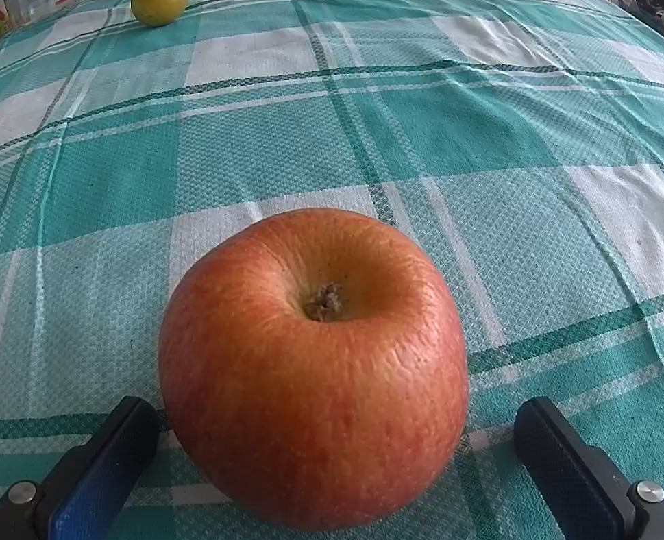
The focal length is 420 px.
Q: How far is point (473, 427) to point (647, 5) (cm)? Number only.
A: 80.9
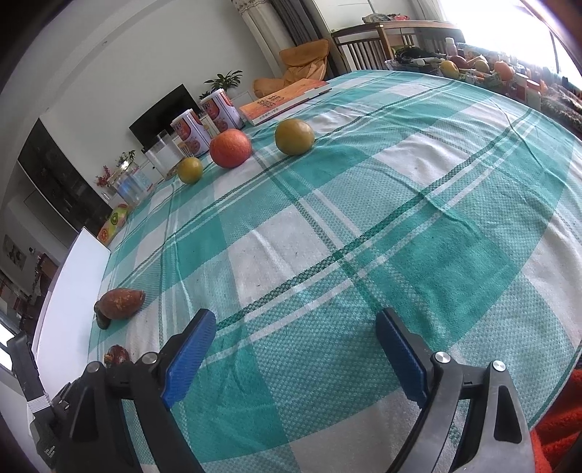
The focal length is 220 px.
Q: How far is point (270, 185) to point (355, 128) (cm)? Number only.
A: 13.8
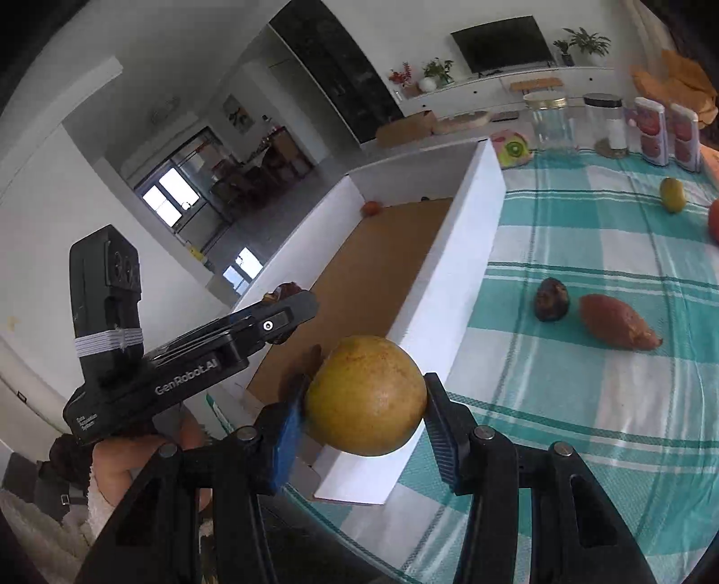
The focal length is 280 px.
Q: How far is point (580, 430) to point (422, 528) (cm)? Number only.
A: 15.5
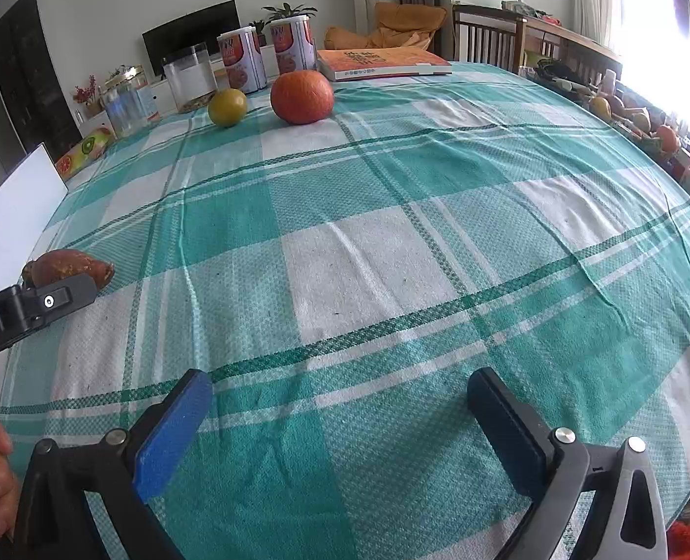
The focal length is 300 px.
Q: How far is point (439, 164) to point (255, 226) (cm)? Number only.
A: 14.4
